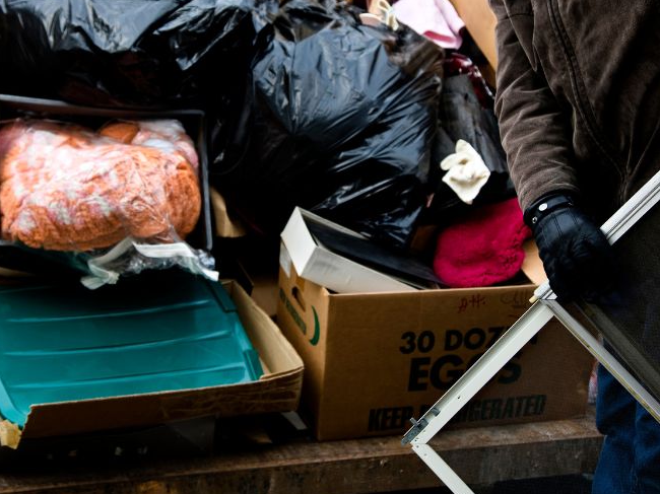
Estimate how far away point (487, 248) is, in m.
2.418
